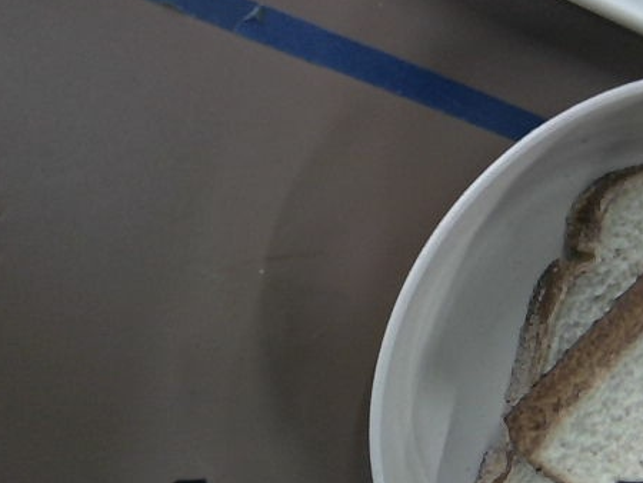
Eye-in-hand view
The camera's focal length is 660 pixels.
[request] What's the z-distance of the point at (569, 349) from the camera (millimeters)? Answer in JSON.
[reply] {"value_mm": 188}
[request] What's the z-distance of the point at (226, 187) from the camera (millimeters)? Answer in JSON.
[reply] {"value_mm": 180}
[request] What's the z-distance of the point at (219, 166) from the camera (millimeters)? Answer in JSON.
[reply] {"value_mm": 179}
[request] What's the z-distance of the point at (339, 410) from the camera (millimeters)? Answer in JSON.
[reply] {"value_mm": 200}
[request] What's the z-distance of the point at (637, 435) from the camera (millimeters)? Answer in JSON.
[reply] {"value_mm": 187}
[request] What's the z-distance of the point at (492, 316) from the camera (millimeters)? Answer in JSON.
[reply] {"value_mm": 200}
